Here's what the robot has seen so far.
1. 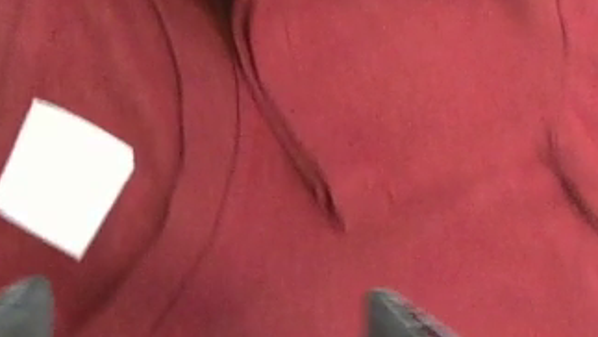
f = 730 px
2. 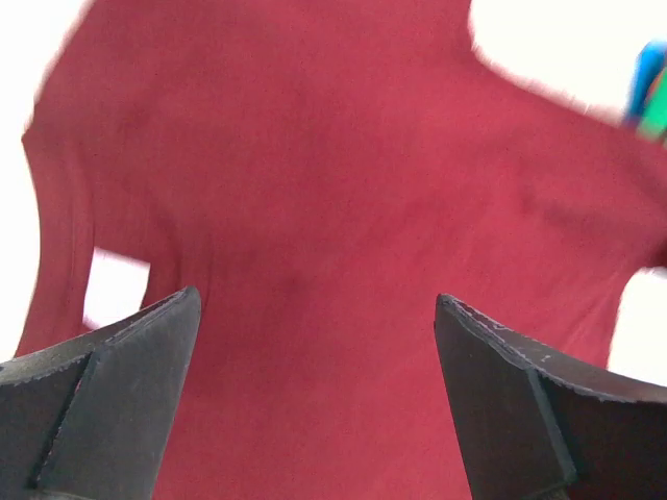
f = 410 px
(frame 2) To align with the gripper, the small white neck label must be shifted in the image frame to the right.
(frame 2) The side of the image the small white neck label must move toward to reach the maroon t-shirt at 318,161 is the right.
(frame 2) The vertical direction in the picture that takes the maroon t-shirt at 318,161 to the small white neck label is down.
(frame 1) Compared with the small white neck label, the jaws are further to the right in the image.
